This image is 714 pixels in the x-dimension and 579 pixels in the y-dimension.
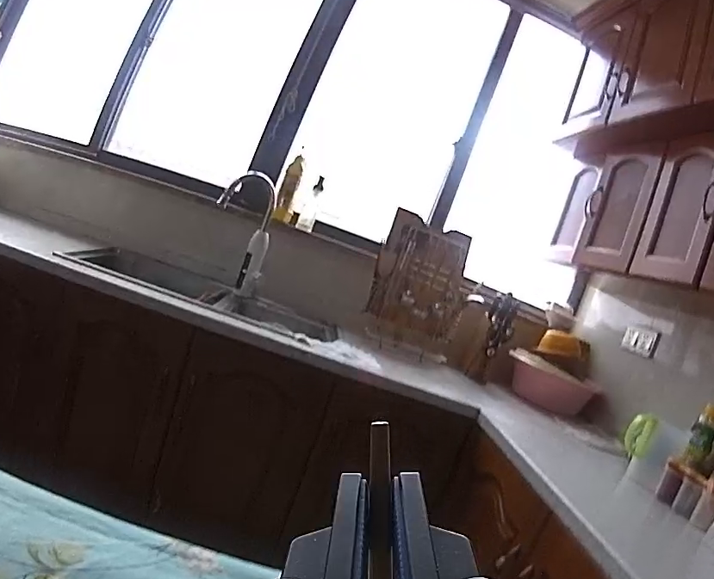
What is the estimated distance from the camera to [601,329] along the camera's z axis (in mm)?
1805

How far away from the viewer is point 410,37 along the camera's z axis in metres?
1.91

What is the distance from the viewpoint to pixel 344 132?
1.90 meters

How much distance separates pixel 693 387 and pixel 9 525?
1.51 metres

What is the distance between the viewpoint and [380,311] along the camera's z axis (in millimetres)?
1578

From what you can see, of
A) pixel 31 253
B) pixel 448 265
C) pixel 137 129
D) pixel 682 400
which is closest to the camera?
pixel 31 253

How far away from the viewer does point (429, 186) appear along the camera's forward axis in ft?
6.41

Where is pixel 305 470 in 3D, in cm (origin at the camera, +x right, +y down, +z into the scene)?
(-12.6, 43.0, 122.4)

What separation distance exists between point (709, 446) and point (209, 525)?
3.967 feet

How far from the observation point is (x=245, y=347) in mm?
1181

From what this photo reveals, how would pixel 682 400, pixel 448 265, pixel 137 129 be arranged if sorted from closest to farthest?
pixel 682 400
pixel 448 265
pixel 137 129

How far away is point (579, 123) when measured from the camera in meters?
1.64

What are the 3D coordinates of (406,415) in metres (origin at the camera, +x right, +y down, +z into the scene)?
(0.116, 0.298, 1.233)

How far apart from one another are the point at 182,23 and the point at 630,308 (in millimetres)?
1954

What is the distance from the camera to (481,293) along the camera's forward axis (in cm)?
171.6

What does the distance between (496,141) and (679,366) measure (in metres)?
1.09

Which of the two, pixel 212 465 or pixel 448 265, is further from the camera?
pixel 448 265

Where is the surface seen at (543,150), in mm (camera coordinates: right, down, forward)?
(725, -563, 1981)

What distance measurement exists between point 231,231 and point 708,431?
1.50 m

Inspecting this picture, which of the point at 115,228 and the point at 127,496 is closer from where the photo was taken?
the point at 127,496

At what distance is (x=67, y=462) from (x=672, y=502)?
140.2 cm

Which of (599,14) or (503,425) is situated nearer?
(503,425)

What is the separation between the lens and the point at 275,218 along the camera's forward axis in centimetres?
168.8
